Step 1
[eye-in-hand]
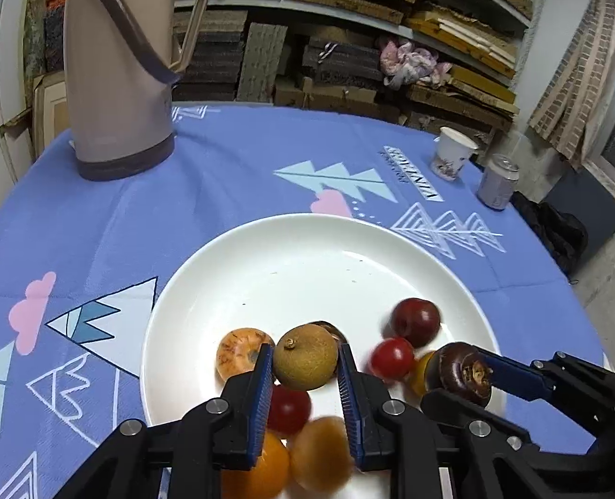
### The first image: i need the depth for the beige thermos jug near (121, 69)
228 mm.

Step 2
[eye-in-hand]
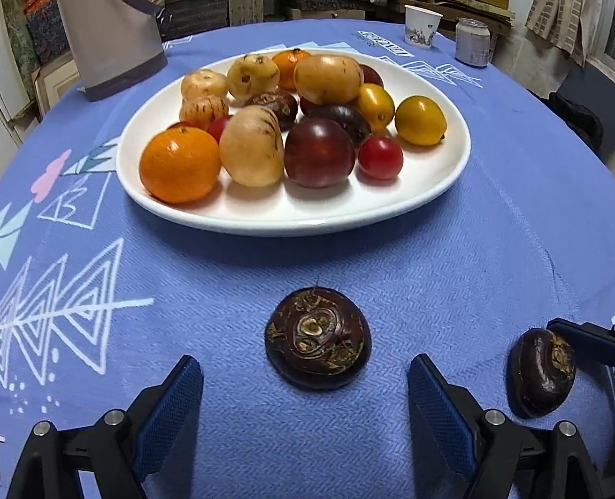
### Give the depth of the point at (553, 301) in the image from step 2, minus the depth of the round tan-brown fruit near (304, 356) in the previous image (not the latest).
29 mm.

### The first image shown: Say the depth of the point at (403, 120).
1318 mm.

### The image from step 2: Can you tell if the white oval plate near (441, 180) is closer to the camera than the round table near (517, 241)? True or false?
True.

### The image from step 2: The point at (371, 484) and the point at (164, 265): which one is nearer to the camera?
The point at (371, 484).

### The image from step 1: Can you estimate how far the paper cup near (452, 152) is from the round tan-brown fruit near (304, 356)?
479 mm.

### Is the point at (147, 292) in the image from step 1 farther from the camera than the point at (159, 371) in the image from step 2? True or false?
True.

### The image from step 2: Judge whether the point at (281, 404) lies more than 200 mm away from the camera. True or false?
False.

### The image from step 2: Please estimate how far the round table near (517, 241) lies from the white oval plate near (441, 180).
81 mm.

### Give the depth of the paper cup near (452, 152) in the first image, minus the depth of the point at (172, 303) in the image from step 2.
312 mm.

